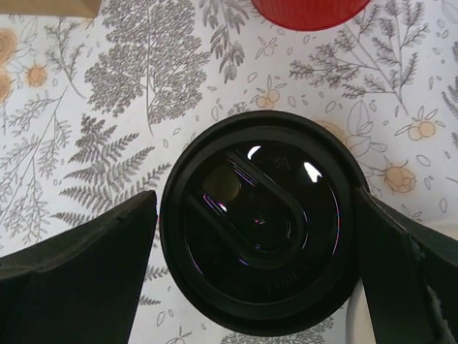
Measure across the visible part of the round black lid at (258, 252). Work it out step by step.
Actual size ≈ 8.8 cm
Edge pixels: (253, 334), (267, 113)
Size in pixels = √((267 − 253)² + (334 − 113)²) = 221 px
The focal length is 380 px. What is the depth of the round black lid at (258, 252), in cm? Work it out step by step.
Distance from the camera = focal length × actual size ÷ size in pixels = 380 × 8.8 ÷ 221 = 15.1 cm
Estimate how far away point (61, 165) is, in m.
0.300
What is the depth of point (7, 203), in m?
0.301
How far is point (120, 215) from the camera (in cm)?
11.4
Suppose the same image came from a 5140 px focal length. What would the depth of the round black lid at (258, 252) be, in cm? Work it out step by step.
Distance from the camera = focal length × actual size ÷ size in pixels = 5140 × 8.8 ÷ 221 = 204.7 cm
